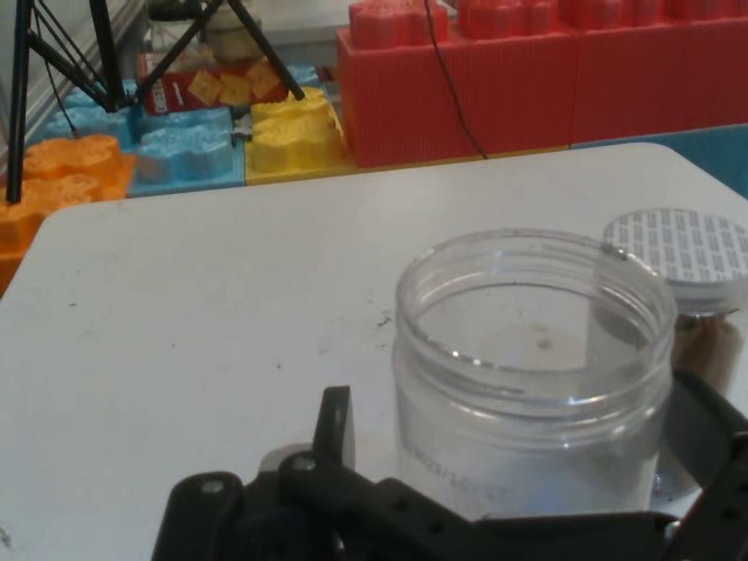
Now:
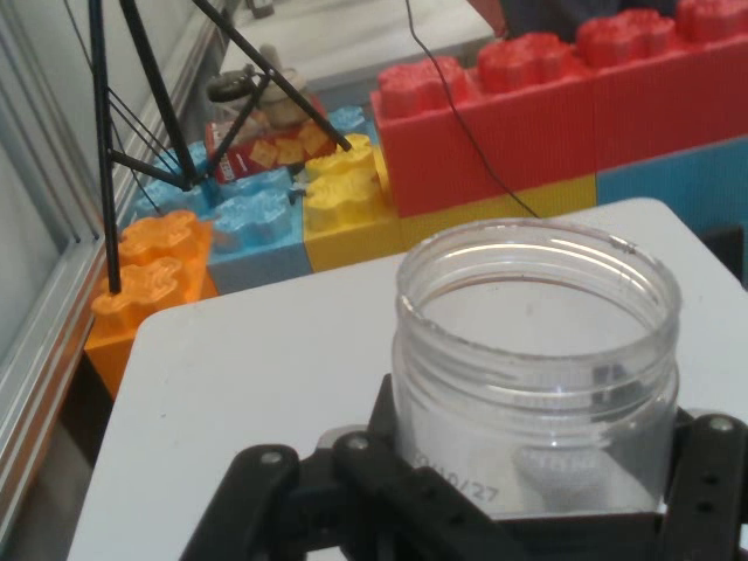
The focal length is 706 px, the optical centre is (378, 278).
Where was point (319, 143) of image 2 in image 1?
[269, 86]
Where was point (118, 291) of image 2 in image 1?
[17, 201]
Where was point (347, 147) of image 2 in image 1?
[300, 96]
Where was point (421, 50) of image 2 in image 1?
hidden
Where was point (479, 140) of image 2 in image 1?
[456, 87]
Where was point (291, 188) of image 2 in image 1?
[232, 131]
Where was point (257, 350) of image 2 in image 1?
[200, 248]
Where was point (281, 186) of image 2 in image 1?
[222, 123]
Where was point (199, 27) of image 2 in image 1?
out of view
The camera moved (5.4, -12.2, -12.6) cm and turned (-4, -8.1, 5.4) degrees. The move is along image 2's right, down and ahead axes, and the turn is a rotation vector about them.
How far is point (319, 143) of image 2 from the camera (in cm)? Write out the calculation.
Same point in image 1: (269, 86)
Lens distortion: small
Corrected for the turn = (269, 86) rotated by (4, 8.1, -5.4) degrees = (348, 42)
Disparity in y = 42 - 143 = -101 px
Pixels from centre = 42 - 278 = -236 px
Depth = (focal length · move down - pixels from centre · move ahead) / disparity = (706 · (-12.2) - (-236) · (-12.6)) / (-101) = (-8613.2 - 2973.6) / (-101) = -11586.8 / (-101) = 114.7 cm
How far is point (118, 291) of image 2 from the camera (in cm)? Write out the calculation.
Same point in image 1: (17, 201)
Lens distortion: small
Corrected for the turn = (17, 201) rotated by (4, 8.1, -5.4) degrees = (125, 185)
Disparity in y = 185 - 291 = -106 px
Pixels from centre = 185 - 278 = -93 px
Depth = (focal length · move down - pixels from centre · move ahead) / disparity = (706 · (-12.2) - (-93) · (-12.6)) / (-106) = (-8613.2 - 1171.8) / (-106) = -9785 / (-106) = 92.3 cm
